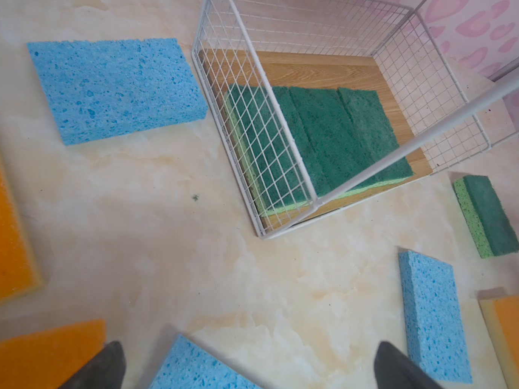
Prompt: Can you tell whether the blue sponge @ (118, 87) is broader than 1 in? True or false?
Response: true

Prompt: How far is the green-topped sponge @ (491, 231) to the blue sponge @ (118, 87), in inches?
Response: 19.5 in

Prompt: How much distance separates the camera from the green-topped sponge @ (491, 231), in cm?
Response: 36.1 cm

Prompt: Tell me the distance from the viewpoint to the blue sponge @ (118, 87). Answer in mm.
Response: 206 mm

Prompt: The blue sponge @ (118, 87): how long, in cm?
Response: 11.8 cm

